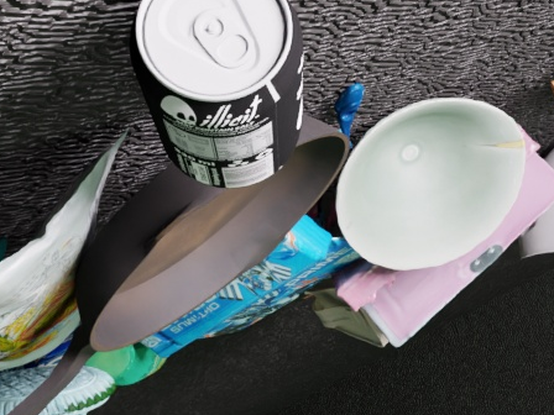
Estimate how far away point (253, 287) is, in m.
0.991
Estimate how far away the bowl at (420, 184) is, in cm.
98.7
